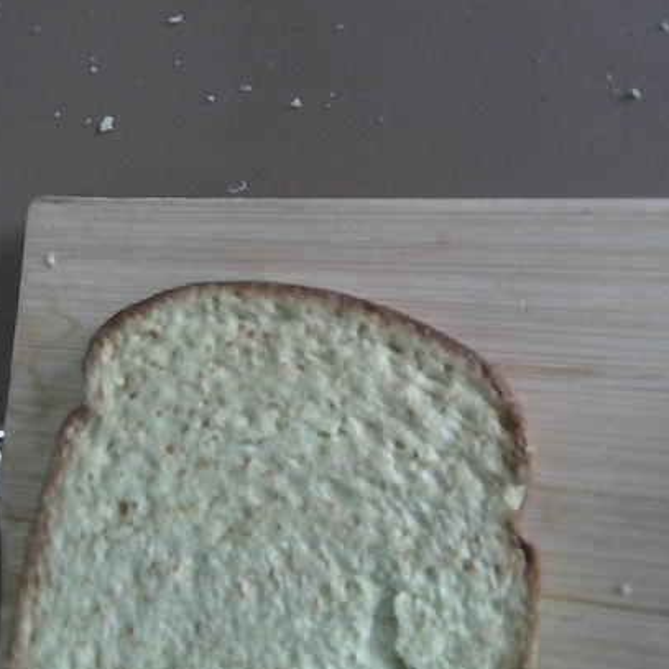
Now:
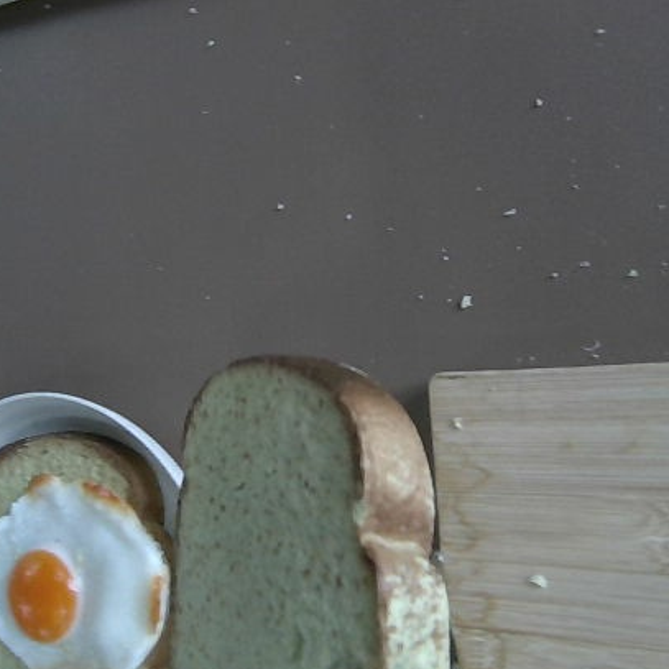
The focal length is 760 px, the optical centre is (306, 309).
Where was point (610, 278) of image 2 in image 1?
[270, 106]
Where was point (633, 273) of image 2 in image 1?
[296, 103]
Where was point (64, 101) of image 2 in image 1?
out of view
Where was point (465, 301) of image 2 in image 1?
[106, 123]
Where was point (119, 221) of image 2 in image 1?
out of view
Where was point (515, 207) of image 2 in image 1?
[181, 14]
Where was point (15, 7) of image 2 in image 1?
out of view
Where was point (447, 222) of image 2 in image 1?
[103, 25]
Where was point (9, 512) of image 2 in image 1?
out of view
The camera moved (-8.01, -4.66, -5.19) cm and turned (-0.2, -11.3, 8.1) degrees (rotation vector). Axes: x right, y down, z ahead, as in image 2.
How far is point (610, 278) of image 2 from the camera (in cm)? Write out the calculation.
Same point in image 1: (270, 106)
Lens distortion: small
Corrected for the turn = (270, 106) rotated by (0.2, 11.3, -8.1) degrees = (391, 98)
Parallax in x = 391 - 610 = -219 px
Pixels from centre = 391 - 306 = 85 px
Depth = (focal length * move right - pixels from centre * move ahead) / parallax = (760 * (-8.01) - 85 * (-5.19)) / (-219) = (-6087.6 - (-441.15)) / (-219) = -5646.45 / (-219) = 25.8 cm
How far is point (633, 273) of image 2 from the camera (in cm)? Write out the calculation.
Same point in image 1: (296, 103)
Lens distortion: small
Corrected for the turn = (296, 103) rotated by (0.2, 11.3, -8.1) degrees = (417, 90)
Parallax in x = 417 - 633 = -216 px
Pixels from centre = 417 - 306 = 111 px
Depth = (focal length * move right - pixels from centre * move ahead) / parallax = (760 * (-8.01) - 111 * (-5.19)) / (-216) = (-6087.6 - (-576.09)) / (-216) = -5511.51 / (-216) = 25.5 cm
